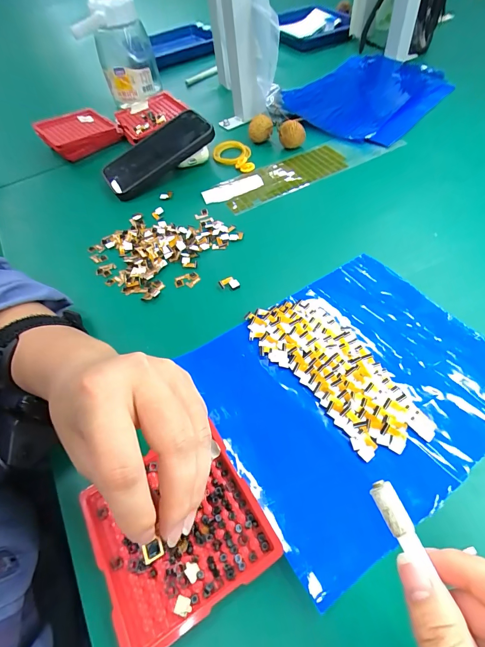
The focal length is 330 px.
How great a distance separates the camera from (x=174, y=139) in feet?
1.486

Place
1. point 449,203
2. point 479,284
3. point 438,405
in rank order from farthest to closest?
point 449,203
point 479,284
point 438,405

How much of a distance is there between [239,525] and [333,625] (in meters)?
0.072

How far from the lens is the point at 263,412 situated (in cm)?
26.2

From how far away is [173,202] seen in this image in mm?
431

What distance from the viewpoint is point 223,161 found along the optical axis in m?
0.475

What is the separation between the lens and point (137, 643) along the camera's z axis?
0.590ft

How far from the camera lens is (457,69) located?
60.6 centimetres

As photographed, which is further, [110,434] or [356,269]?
[356,269]

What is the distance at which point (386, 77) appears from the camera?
1.927ft

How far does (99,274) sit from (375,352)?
29.1 centimetres

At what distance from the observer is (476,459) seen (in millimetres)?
222

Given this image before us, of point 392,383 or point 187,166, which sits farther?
point 187,166

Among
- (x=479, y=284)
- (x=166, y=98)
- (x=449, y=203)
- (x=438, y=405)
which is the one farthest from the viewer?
(x=166, y=98)

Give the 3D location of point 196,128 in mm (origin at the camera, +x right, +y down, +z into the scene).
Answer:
(-62, -268, 449)

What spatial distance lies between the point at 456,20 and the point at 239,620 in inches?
43.69

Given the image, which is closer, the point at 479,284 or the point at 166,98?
the point at 479,284

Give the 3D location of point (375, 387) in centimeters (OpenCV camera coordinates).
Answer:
(10.5, 5.0, 25.4)

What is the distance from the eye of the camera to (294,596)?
189 mm

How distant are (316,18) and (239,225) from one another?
0.892 m

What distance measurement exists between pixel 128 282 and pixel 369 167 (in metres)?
0.341

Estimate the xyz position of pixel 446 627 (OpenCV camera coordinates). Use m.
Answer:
(0.074, 0.110, 0.116)

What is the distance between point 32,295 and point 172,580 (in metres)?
0.233
